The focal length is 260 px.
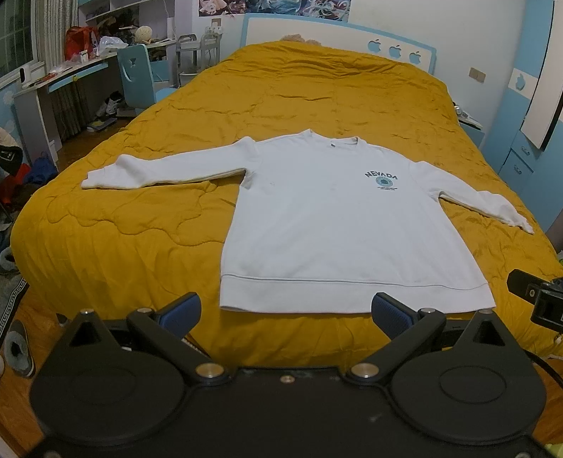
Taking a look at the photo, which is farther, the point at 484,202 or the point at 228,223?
the point at 484,202

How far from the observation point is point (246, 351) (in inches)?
13.36

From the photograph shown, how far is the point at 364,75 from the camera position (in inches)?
58.78

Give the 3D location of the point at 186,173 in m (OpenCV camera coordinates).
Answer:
(-0.217, -0.127, 0.566)

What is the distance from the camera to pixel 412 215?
552 millimetres

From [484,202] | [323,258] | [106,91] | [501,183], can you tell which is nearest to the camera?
[323,258]

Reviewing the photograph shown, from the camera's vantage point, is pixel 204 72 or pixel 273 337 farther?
pixel 204 72

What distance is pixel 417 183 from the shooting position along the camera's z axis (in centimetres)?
66.7

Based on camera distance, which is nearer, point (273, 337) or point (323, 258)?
point (273, 337)

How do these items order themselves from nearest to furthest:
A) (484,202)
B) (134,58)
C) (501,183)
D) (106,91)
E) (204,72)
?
(484,202) → (501,183) → (134,58) → (204,72) → (106,91)

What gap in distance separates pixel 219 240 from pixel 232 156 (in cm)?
31.0

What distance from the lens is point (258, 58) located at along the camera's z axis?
143.8 cm

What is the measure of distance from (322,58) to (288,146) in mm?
1187

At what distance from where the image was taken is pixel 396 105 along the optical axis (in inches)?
49.29

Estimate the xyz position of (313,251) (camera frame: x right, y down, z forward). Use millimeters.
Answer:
(51, 37, 423)

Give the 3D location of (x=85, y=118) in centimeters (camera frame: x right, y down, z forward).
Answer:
(-195.8, -110.5, 191.4)

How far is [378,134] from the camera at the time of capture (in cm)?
88.8

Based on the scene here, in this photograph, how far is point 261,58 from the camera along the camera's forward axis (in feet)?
4.730

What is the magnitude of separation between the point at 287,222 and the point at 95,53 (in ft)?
7.465

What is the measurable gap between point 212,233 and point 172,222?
0.075 m

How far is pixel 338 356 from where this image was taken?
0.338 metres

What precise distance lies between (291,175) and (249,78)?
997mm

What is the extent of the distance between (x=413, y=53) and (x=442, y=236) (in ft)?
6.288
